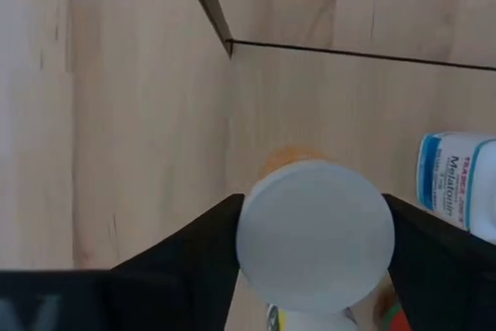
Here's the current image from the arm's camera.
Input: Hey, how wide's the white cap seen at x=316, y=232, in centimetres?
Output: roughly 4.3 cm
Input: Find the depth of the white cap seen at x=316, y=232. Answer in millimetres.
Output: 87 mm from the camera.
